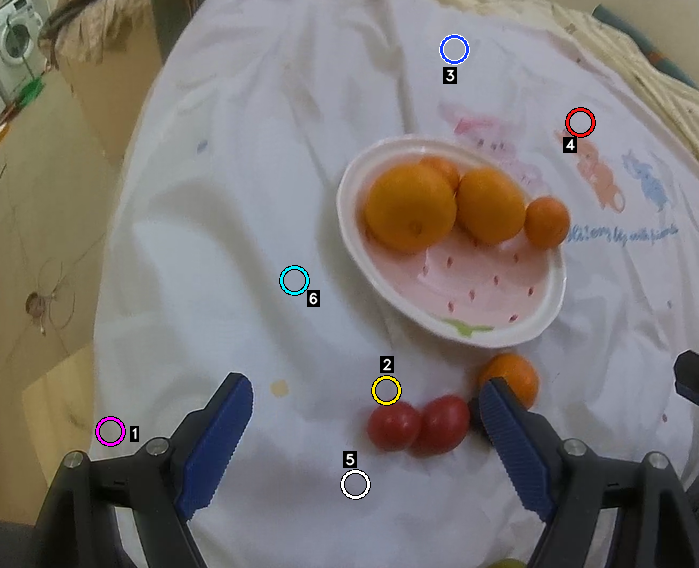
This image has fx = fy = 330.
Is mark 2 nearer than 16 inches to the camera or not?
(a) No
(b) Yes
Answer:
(b)
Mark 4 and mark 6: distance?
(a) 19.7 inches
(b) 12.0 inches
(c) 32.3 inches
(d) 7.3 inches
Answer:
(a)
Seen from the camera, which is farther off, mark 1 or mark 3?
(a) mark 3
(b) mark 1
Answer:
(a)
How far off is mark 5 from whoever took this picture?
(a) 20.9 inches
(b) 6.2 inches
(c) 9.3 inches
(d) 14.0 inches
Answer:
(b)
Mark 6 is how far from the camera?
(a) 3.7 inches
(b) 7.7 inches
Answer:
(b)
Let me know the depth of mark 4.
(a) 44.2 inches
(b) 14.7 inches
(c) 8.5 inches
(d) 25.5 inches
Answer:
(b)
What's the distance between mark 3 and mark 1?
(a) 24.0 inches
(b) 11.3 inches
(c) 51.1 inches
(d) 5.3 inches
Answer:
(a)
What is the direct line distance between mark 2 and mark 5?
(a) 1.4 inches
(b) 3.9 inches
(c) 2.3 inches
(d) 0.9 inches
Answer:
(c)
